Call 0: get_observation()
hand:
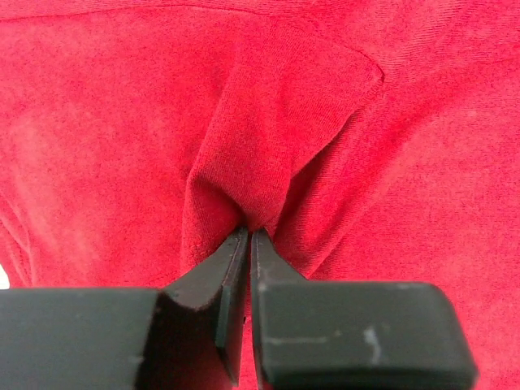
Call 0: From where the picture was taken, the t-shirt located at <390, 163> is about 13.5 cm away.
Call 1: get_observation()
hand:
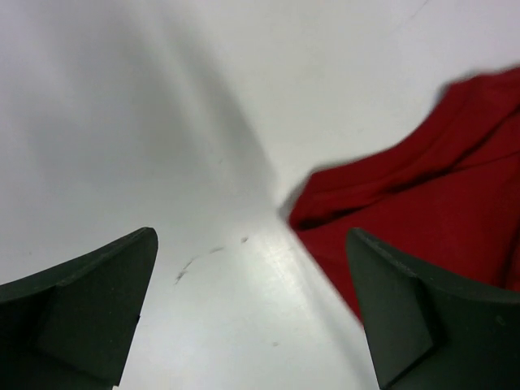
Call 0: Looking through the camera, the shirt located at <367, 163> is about 13.7 cm away.
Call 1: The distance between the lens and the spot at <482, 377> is 6.2 cm.
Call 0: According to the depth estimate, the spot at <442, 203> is 13.6 cm from the camera.
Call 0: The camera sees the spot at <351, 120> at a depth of 13.1 cm.
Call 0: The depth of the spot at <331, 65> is 12.9 cm.
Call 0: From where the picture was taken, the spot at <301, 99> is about 13.4 cm away.
